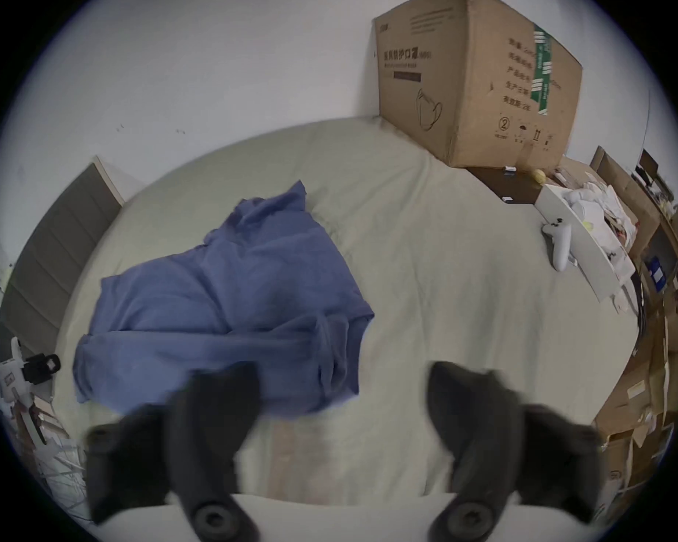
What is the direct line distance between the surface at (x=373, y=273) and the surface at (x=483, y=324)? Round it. roughly 6 in
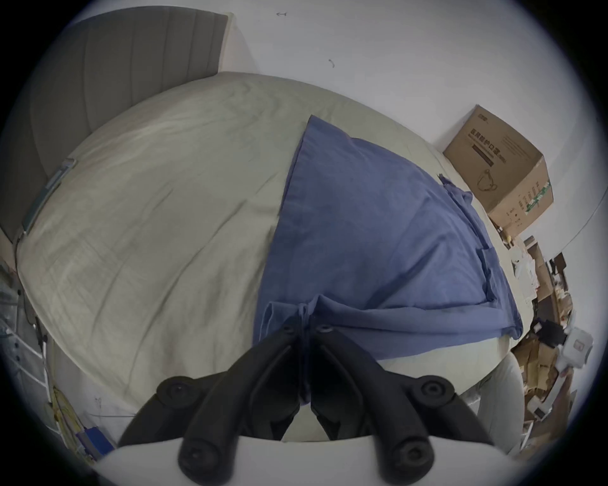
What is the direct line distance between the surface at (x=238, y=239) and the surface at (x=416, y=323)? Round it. roughly 8 in
